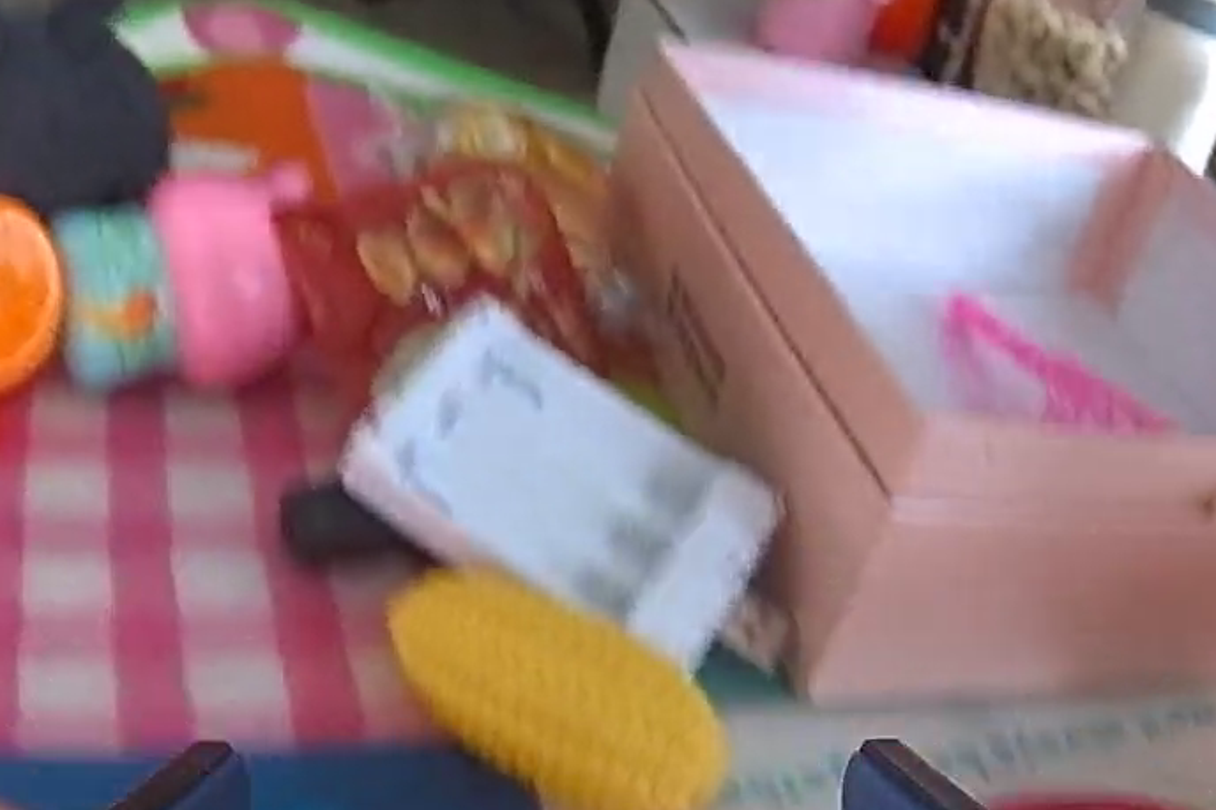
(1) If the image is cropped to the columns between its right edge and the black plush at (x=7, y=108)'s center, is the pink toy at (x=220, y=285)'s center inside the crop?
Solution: yes
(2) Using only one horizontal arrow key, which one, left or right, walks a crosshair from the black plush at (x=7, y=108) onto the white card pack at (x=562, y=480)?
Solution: right
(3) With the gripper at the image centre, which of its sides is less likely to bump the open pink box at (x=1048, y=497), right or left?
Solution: left
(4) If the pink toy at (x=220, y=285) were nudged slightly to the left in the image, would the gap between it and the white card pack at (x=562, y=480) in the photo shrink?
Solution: no
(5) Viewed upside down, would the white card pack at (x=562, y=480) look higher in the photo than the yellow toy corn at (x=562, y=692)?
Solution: no
